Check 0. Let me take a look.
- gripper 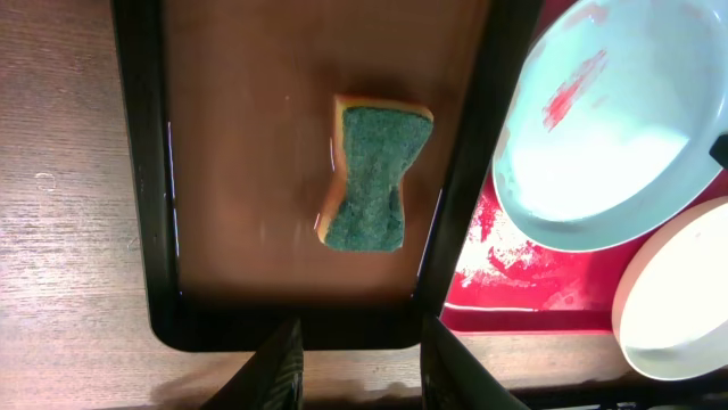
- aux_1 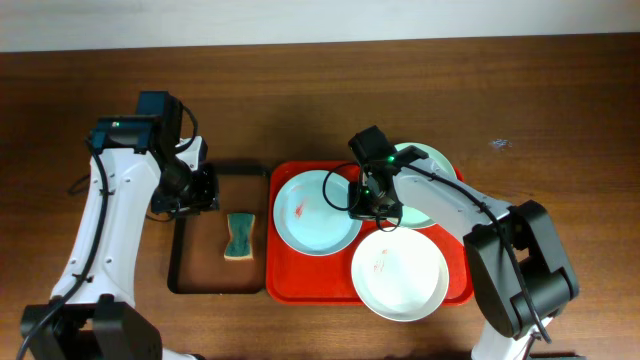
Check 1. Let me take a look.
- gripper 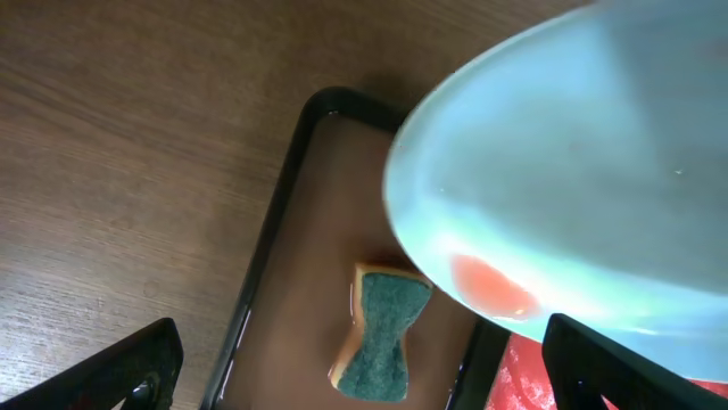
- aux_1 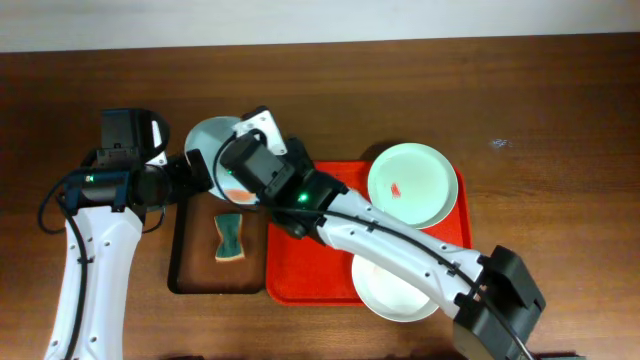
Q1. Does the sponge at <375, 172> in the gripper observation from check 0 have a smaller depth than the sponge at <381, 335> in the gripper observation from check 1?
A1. yes

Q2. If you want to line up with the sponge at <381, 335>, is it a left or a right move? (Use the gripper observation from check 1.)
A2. right

